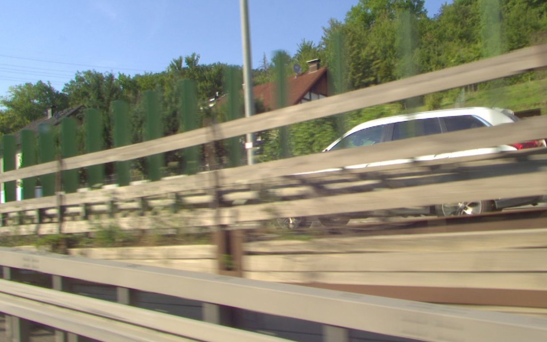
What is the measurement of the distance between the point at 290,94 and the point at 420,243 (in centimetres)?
207

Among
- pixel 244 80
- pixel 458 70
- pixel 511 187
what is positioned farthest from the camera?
pixel 244 80

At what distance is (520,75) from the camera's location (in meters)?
2.84

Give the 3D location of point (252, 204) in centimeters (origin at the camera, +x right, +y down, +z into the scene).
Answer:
(-22, 35, 470)

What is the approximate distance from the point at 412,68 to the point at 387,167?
2.60ft

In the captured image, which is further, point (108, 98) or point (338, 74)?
point (108, 98)

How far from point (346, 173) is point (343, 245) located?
77 centimetres

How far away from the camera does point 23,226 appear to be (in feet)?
25.3

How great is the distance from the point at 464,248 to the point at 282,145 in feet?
6.63

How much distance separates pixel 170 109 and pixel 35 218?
942 cm

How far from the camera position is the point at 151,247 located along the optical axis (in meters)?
4.58

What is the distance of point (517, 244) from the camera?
8.50 ft

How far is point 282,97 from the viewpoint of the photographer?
13.9 ft

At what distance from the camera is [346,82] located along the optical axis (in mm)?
3909

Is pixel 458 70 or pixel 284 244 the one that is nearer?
pixel 458 70

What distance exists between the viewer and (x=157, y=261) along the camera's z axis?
4.51 meters

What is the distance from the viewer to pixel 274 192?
14.5 ft

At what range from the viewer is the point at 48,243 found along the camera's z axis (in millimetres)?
5719

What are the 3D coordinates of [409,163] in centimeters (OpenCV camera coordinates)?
(112, -6, 348)

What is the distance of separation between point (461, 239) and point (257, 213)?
1875mm

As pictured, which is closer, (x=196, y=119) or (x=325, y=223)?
(x=325, y=223)

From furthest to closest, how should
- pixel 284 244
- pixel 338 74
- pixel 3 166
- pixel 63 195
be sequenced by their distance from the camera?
1. pixel 3 166
2. pixel 63 195
3. pixel 338 74
4. pixel 284 244

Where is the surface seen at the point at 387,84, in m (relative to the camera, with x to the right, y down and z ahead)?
(0.89, -0.65, 3.33)
